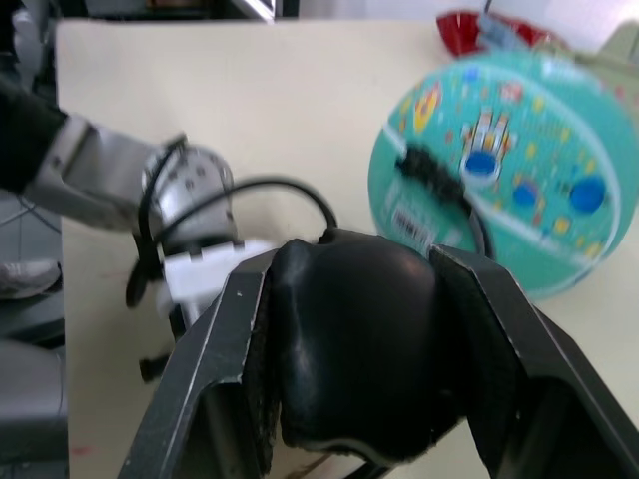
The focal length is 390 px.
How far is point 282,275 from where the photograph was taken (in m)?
0.077

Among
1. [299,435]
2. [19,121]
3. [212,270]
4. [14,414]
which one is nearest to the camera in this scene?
[299,435]

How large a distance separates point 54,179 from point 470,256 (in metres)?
0.232

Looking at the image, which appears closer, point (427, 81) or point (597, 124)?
point (597, 124)

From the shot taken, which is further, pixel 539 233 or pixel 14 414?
pixel 14 414

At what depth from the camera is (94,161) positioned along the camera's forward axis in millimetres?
234

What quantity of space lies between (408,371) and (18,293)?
1229 millimetres

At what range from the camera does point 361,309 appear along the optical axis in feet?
0.232

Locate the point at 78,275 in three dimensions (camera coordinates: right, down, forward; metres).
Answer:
(-0.176, 0.031, 0.282)

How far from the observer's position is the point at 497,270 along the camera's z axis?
0.236ft

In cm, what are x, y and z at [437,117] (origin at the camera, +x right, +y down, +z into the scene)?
(6.6, -6.5, 21.7)

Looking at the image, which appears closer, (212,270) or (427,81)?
(212,270)

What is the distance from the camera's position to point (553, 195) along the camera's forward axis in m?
0.196

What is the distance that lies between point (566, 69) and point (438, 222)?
111 millimetres

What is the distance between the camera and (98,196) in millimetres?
231

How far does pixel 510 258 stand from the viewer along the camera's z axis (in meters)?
0.210

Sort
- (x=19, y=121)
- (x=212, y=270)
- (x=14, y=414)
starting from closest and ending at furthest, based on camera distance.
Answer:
(x=212, y=270)
(x=19, y=121)
(x=14, y=414)

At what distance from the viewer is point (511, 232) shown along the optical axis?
20.4 centimetres

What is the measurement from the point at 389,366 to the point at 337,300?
0.048 feet

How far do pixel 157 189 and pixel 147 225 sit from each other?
0.075 feet

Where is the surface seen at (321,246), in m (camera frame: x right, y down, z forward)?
(0.000, 0.003, 0.080)

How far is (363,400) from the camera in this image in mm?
65

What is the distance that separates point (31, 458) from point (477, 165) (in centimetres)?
48.1
